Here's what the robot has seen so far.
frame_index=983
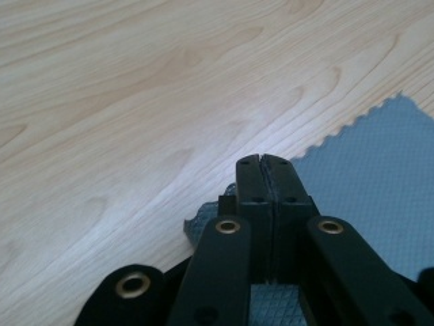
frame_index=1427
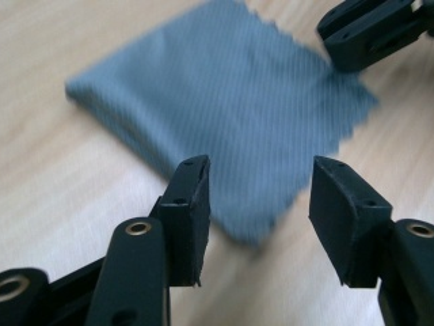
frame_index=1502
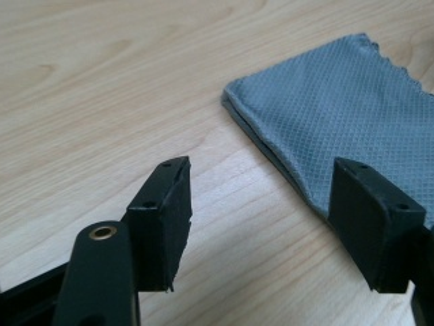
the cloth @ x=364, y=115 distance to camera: 174mm.
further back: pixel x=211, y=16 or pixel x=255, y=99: Pixel x=211, y=16.
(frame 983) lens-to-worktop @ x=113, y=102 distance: 176mm.
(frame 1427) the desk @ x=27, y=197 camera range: 134mm.
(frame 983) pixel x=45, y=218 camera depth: 145mm.
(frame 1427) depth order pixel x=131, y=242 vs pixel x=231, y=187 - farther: Pixel x=231, y=187.
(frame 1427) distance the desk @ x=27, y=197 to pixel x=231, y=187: 91mm.
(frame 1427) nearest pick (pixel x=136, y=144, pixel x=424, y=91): Pixel x=136, y=144.
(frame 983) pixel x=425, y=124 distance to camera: 177mm.
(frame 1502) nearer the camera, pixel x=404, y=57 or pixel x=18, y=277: Pixel x=18, y=277.
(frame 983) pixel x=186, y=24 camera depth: 208mm.
